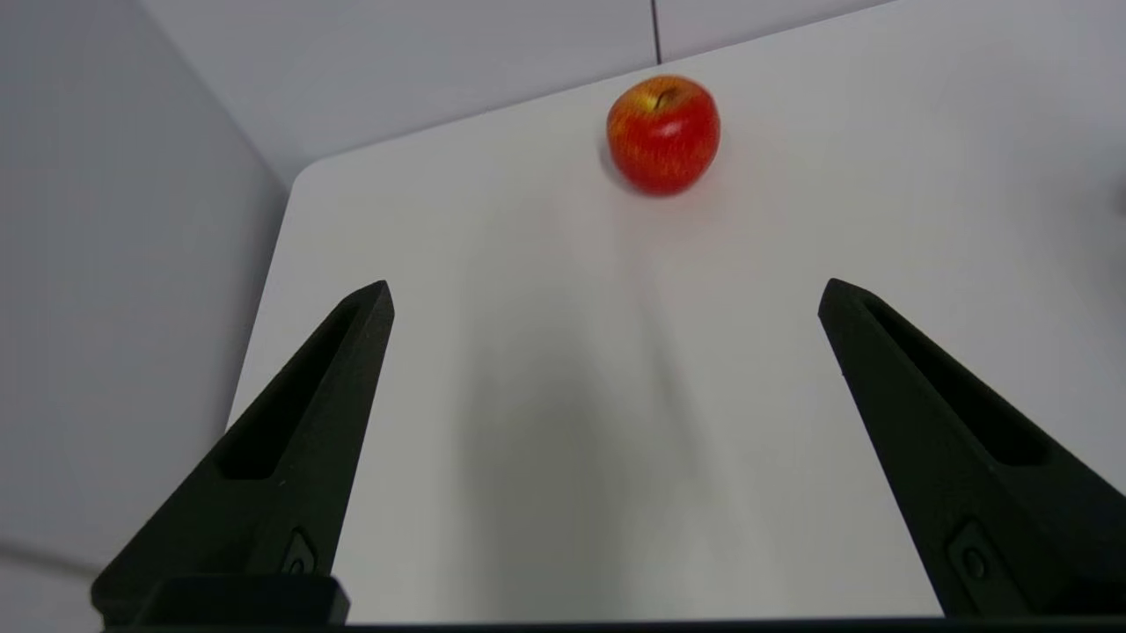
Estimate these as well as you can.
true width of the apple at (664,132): 79 mm.
